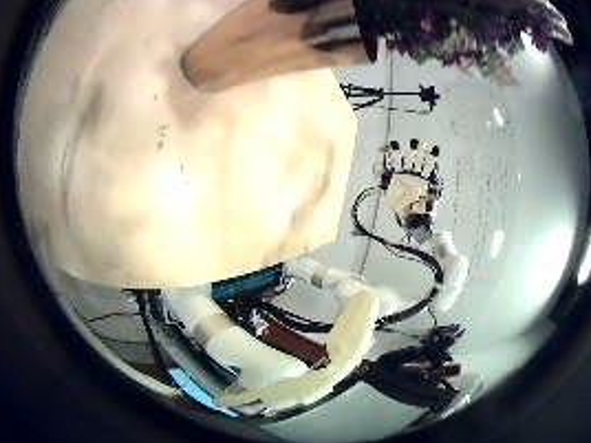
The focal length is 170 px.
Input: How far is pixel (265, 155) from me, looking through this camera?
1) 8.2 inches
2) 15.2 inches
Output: 2) 15.2 inches
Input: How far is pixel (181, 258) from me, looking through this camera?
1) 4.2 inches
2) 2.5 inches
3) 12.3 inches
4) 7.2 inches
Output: 3) 12.3 inches
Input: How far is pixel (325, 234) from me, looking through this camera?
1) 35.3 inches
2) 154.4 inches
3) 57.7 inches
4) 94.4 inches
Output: 1) 35.3 inches
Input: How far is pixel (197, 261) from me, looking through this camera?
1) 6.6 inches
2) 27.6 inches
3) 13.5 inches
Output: 3) 13.5 inches
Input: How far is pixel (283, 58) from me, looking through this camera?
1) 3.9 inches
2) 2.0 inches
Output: 1) 3.9 inches
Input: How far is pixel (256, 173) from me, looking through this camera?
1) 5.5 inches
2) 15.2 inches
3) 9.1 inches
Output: 2) 15.2 inches
